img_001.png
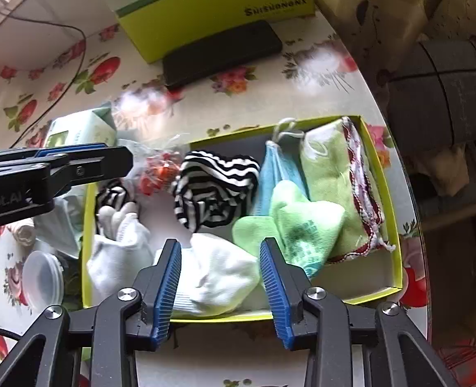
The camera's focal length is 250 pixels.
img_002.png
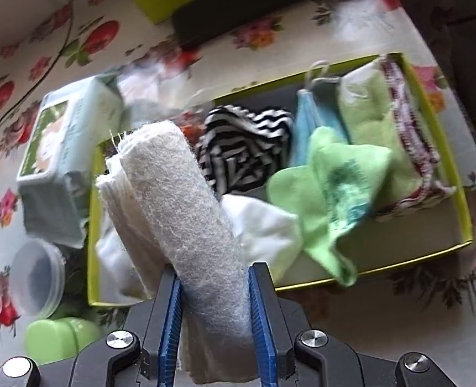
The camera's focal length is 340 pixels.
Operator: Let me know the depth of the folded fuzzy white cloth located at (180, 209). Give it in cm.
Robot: Roughly 11.0 centimetres.
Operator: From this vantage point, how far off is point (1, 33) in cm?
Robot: It's 51.8 centimetres away.
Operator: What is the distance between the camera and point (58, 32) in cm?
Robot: Its depth is about 50.5 centimetres.
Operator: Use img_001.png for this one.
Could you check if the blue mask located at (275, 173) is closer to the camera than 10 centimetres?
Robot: No.
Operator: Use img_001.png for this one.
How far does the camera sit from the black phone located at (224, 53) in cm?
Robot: Somewhere near 29.4 centimetres.
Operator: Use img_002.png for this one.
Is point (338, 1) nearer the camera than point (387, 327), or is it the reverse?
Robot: Point (387, 327), I think.
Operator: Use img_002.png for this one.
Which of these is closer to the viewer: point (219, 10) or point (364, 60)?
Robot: It looks like point (364, 60) is nearer.
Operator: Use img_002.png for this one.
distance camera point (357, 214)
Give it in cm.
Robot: 18.2 centimetres, roughly.
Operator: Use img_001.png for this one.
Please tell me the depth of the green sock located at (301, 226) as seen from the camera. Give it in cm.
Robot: It's 16.4 centimetres away.
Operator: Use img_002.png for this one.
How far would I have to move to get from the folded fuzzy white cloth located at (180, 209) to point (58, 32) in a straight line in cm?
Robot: Roughly 57.9 centimetres.
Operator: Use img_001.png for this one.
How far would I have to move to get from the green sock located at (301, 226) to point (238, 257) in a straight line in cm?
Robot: Around 5.4 centimetres.
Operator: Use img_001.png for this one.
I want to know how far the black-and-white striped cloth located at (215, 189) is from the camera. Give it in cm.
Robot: Somewhere near 20.5 centimetres.
